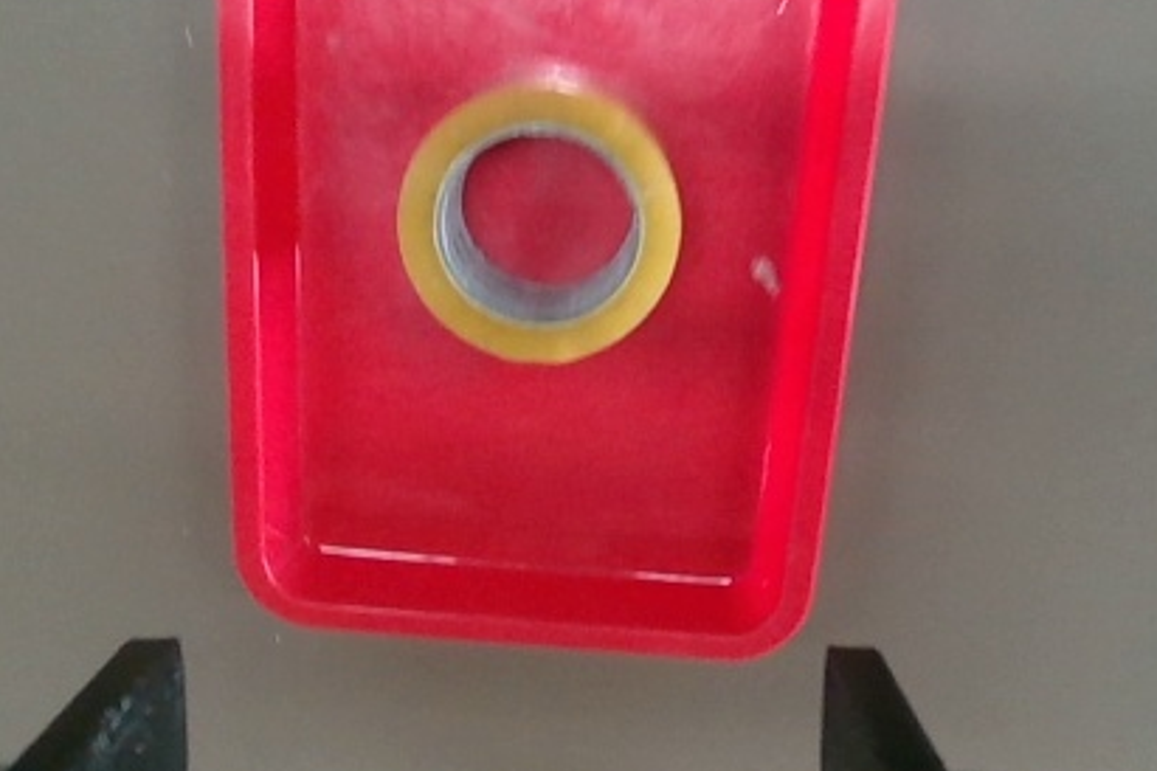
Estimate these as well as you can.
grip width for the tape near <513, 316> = 11.5 cm.
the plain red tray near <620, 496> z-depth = 51.5 cm.
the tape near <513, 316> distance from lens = 45.8 cm.
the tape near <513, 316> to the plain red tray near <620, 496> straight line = 11.4 cm.
